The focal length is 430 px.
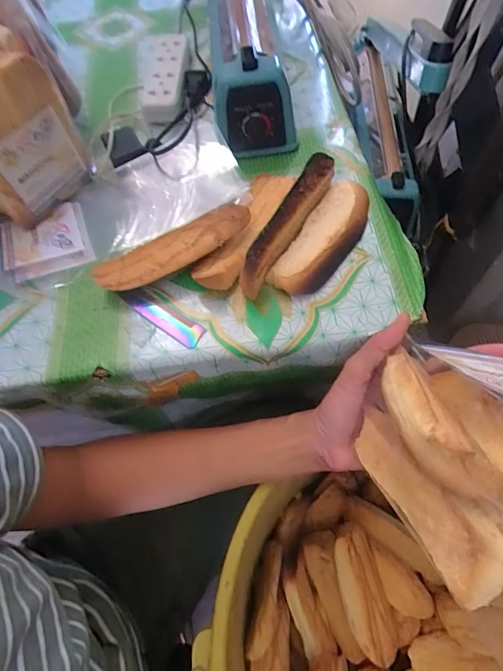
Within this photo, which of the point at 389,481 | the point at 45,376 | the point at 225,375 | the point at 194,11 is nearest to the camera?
the point at 389,481

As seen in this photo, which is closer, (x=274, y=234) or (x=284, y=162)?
(x=274, y=234)

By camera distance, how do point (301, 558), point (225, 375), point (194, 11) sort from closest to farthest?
1. point (225, 375)
2. point (301, 558)
3. point (194, 11)

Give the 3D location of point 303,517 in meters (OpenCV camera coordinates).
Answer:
(0.066, 0.232, 0.555)

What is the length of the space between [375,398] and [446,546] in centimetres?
11.6

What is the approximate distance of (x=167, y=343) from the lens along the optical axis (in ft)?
1.161

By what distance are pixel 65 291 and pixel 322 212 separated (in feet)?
0.789

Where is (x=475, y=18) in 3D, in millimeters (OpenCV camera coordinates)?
(261, -370, 507)

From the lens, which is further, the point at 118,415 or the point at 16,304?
the point at 118,415

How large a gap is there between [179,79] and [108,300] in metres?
0.295

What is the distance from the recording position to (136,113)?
492 mm

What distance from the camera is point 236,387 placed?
417 mm

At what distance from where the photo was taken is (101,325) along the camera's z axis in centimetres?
36.5

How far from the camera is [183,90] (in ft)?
1.659

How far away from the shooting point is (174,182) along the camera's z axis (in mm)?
431

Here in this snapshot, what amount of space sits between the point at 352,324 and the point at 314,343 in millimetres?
35

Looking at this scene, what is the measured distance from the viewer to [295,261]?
0.365m

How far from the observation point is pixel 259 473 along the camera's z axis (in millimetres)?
362

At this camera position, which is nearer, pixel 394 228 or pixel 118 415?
pixel 394 228

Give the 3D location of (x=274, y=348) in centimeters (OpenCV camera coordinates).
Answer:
(1.9, 1.1, 35.1)

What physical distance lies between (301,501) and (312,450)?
0.776 feet

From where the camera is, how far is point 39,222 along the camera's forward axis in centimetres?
42.8

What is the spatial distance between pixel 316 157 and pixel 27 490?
352 mm
